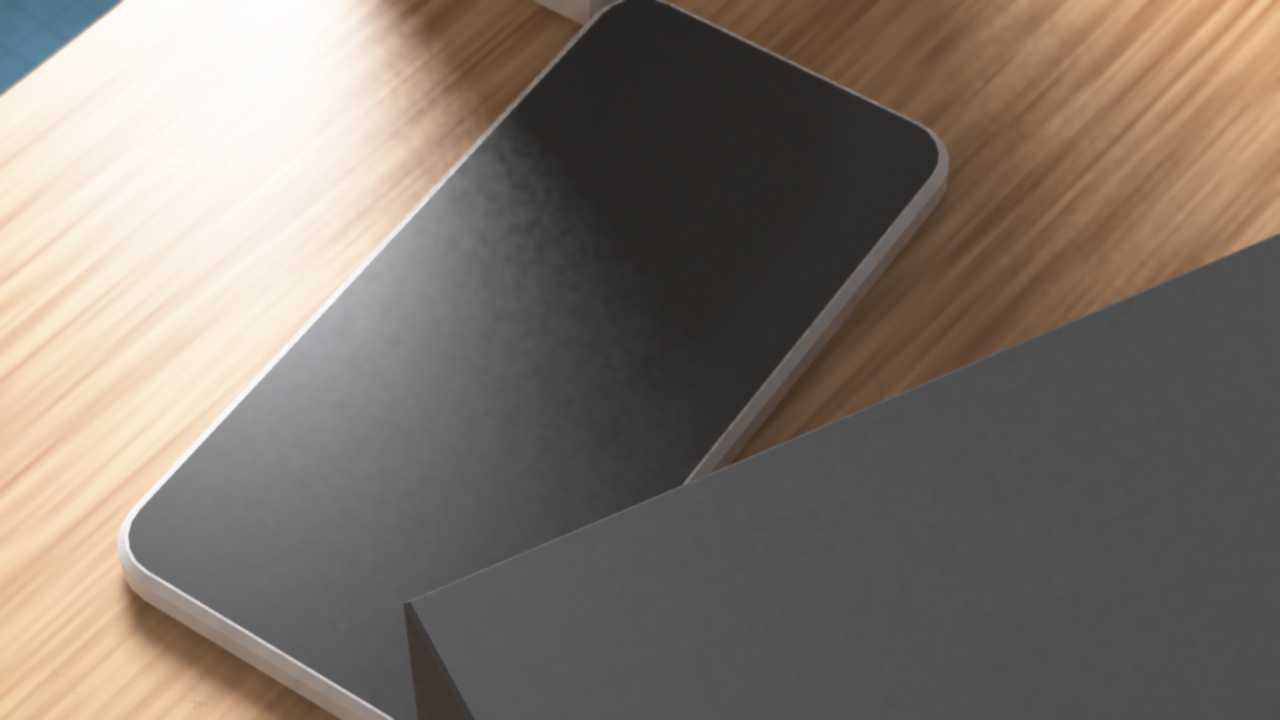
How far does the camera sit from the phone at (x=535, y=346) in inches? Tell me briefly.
The camera is 21 in from the phone at (x=535, y=346).

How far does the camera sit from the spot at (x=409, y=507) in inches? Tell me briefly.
The camera is 20 in from the spot at (x=409, y=507).

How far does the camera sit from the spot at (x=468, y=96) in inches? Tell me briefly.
The camera is 22 in from the spot at (x=468, y=96).

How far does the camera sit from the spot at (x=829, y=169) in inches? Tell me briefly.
The camera is 21 in from the spot at (x=829, y=169).

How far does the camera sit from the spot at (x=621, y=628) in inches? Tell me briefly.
The camera is 16 in from the spot at (x=621, y=628).

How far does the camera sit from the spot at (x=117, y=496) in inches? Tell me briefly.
The camera is 20 in from the spot at (x=117, y=496).

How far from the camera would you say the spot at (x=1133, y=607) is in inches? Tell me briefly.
Estimated at 16 in.

